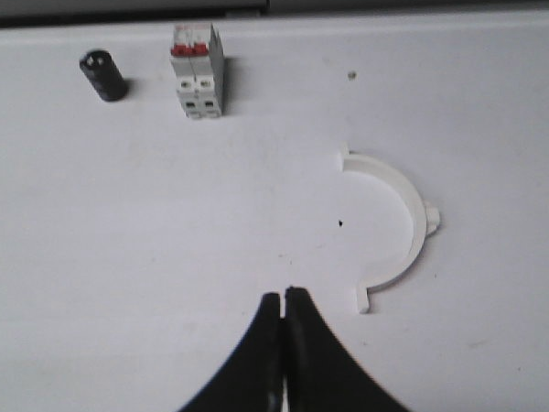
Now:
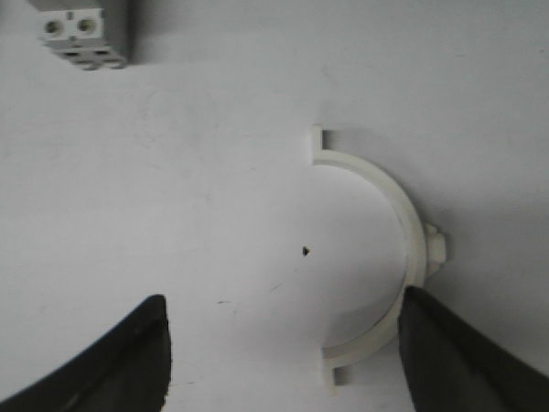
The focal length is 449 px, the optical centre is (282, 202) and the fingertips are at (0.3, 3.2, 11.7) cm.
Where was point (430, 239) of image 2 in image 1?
[428, 208]
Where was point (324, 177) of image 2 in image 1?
[351, 177]
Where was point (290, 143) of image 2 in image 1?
[326, 158]
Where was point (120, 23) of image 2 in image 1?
[220, 90]
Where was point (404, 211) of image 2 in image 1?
[408, 193]
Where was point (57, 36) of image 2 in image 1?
[187, 89]
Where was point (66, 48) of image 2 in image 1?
[189, 98]
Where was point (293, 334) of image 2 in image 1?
[334, 278]
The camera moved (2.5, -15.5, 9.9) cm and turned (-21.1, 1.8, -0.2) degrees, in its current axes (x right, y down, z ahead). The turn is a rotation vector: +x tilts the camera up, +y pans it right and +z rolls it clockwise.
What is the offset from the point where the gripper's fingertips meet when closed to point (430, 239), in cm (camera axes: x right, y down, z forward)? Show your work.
Same point in image 1: (428, 208)
Lens distortion: small
Corrected for the turn = (428, 208) rotated by (21.1, -1.8, 0.2) degrees = (422, 37)
Shift in y = 37 - 239 = -202 px
Pixels from centre = 37 - 202 = -165 px
Depth = (focal length * move down - pixels from centre * move ahead) / shift = (449 * (-15.5) - (-165) * 9.9) / (-202) = (-6959.5 - (-1633.5)) / (-202) = -5326 / (-202) = 26.4 cm
Right of the camera = (x - centre x) * depth / focal length = (430 - 282) * 26.4 / 449 = 8.7 cm
Down from the camera = (y - centre y) * depth / focal length = (239 - 202) * 26.4 / 449 = 2.2 cm
From the fingertips = (right, down, depth) - fingertips = (8.7, 2.2, 26.4) - (0.3, 3.2, 11.7) = (8.4, -1.0, 14.7) cm
Would closing now pinch that exact spot? no
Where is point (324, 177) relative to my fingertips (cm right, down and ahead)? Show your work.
Same point in image 1: (351, 177)
Lens distortion: small
Corrected for the turn = (351, 177) rotated by (21.1, -1.8, 0.2) degrees = (343, 0)
Shift in y = 0 - 177 = -177 px
Pixels from centre = 0 - 202 = -202 px
Depth = (focal length * move down - pixels from centre * move ahead) / shift = (449 * (-15.5) - (-202) * 9.9) / (-177) = (-6959.5 - (-1999.8)) / (-177) = -4959.7 / (-177) = 28.0 cm
Right of the camera = (x - centre x) * depth / focal length = (324 - 282) * 28.0 / 449 = 2.6 cm
Down from the camera = (y - centre y) * depth / focal length = (177 - 202) * 28.0 / 449 = -1.6 cm
From the fingertips = (right, down, depth) - fingertips = (2.6, -1.6, 28.0) - (0.3, 3.2, 11.7) = (2.3, -4.8, 16.3) cm
Would closing now pinch that exact spot? no
